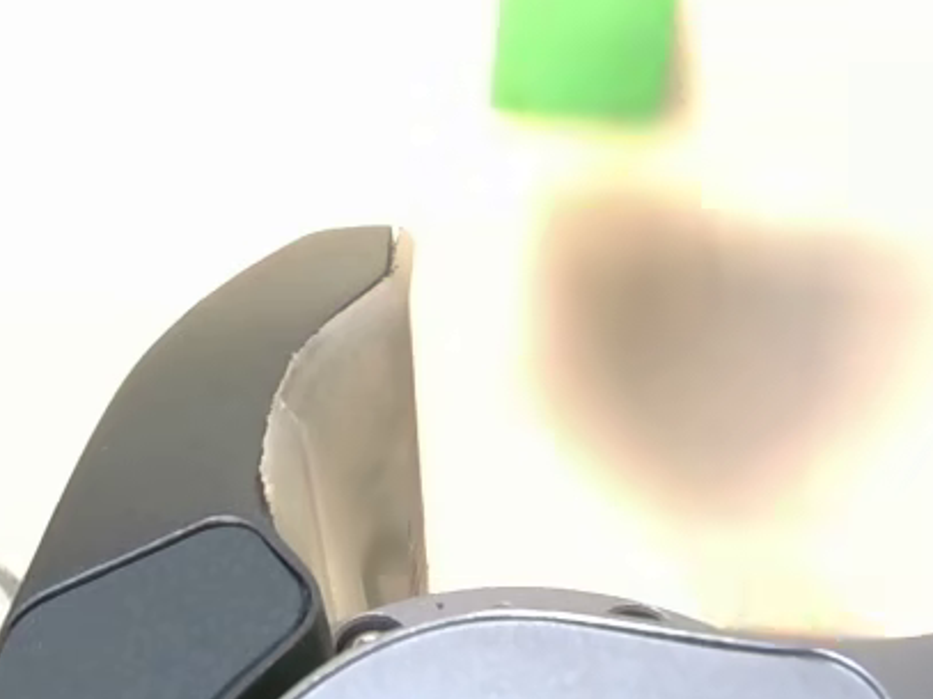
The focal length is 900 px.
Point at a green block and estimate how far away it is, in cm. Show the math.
Pixel: (583, 49)
Opposite edges: (497, 37), (671, 46)
Size in pixels = sqrt((671 - 497)^2 + (46 - 37)^2) = 174 px
Actual size: about 4.2 cm
Distance = focal length * actual size / size in pixels = 900 * 4.2 / 174 = 21.7 cm
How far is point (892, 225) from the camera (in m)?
0.219
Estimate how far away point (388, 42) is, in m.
0.233
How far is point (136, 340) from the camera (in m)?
0.295
